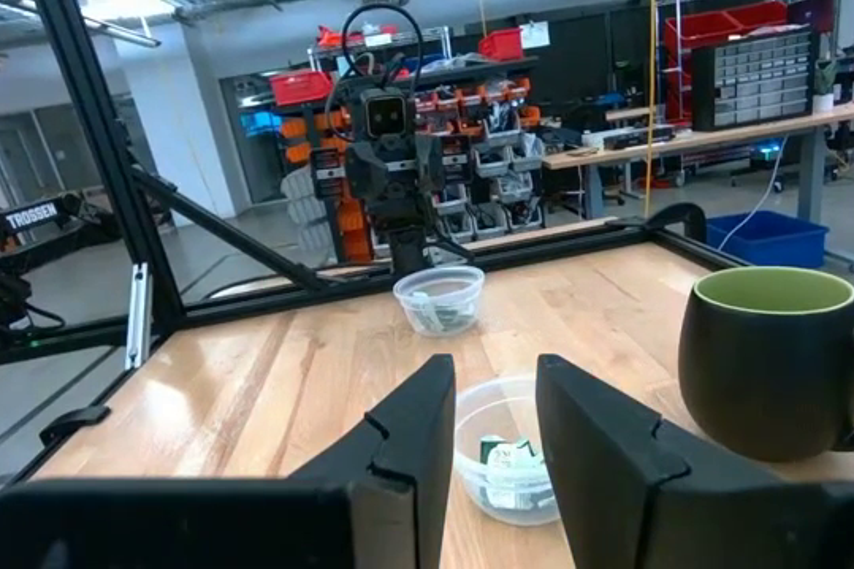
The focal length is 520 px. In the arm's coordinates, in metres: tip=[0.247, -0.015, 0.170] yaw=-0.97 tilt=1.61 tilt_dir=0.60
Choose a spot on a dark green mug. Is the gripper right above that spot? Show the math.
Dark green mug: at (777, 336)
Spot straight below the gripper: below the picture
Gap right in the picture ≈ 0.158 m
Gap up in the picture ≈ 0.160 m
Picture right, in the arm's axes = (cos(yaw), sin(yaw)) = (cos(-0.97), sin(-0.97)) = (0.565, -0.825)
Picture up, in the arm's axes = (-sin(yaw), cos(yaw)) = (0.825, 0.565)
Move = gap right × picture right + gap up × picture up = 0.158 × (0.565, -0.825) + 0.160 × (0.825, 0.565) = (0.221, -0.040) m
Target = tip + move = (0.247, -0.015) + (0.221, -0.040) = (0.468, -0.055) m
Distance to move = √(0.221² + (-0.040)²) = 0.225 m
Lined up (within 0.02 m)? 0.225 ≥ 0.02, so no
